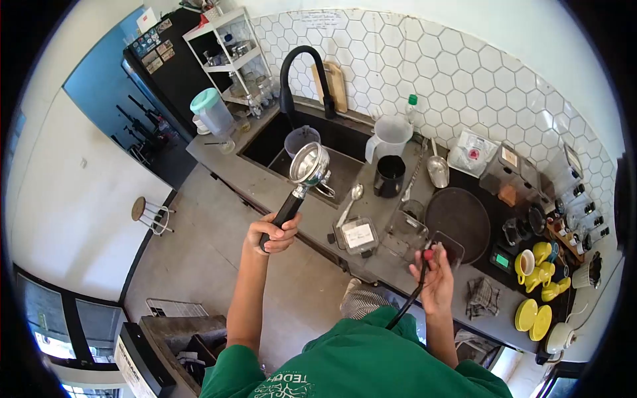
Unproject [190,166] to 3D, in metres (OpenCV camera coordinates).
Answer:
(-1.764, -0.525, 2.379)

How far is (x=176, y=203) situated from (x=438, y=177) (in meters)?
2.453

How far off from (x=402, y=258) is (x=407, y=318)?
0.633 ft

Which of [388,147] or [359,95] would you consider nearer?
[388,147]

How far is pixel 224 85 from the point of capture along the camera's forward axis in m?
1.016

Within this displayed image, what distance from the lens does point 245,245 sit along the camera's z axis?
0.376 metres

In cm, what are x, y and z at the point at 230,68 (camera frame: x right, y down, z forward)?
(-42.0, -65.1, 74.9)

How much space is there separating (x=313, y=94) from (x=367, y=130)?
1.141 ft

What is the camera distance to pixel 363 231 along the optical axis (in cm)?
63.3

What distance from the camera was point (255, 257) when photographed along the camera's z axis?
370 mm

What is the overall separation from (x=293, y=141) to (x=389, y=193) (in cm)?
50.5

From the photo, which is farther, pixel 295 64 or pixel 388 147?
pixel 295 64

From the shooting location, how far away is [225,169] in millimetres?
961

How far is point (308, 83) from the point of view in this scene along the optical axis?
0.875 meters

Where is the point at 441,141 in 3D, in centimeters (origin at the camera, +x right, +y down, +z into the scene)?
(51.1, -26.0, 70.1)

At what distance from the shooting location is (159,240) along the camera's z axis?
5.860ft

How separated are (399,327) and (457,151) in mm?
615

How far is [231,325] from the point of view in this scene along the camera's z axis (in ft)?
1.064

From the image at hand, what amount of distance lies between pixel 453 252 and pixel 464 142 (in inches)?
15.14

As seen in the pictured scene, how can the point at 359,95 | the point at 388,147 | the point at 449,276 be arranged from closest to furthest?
1. the point at 449,276
2. the point at 388,147
3. the point at 359,95

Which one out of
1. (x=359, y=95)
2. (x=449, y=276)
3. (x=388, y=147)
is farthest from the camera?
(x=359, y=95)

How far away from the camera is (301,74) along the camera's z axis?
0.844m
